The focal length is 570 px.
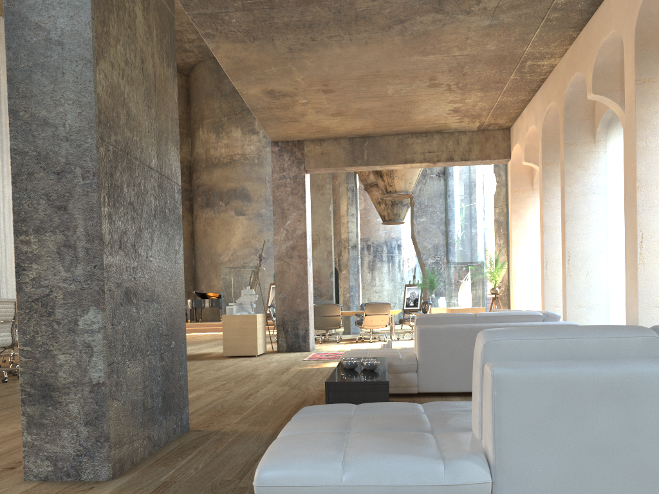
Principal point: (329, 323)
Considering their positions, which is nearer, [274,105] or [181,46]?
[274,105]

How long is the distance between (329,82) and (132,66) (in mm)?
5070

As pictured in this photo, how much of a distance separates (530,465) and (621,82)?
19.7ft

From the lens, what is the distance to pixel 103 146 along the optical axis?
271cm

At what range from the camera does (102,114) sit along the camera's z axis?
107 inches

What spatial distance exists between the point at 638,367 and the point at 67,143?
256cm

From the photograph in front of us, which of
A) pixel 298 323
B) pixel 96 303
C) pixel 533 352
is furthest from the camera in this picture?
pixel 298 323

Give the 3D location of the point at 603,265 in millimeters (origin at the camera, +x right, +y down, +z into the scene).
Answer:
(3454, -732, 7117)

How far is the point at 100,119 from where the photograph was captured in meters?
2.69

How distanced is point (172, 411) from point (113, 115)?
174 cm

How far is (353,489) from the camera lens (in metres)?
1.61

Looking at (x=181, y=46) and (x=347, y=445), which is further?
(x=181, y=46)

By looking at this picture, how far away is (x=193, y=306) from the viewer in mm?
22565

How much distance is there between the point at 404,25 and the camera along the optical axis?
243 inches

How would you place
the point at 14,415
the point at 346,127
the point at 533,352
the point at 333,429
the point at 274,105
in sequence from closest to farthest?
1. the point at 533,352
2. the point at 333,429
3. the point at 14,415
4. the point at 274,105
5. the point at 346,127

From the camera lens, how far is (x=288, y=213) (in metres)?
10.3

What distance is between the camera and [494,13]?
5.95 m

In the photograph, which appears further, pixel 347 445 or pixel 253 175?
pixel 253 175

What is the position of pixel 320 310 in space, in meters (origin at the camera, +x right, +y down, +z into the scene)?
(-0.19, -0.29, 12.40)

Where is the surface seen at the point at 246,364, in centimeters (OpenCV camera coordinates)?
(-122, 60, 831)

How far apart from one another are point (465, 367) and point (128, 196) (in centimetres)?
308

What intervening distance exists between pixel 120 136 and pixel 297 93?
18.6ft

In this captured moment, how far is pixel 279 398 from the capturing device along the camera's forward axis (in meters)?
5.06
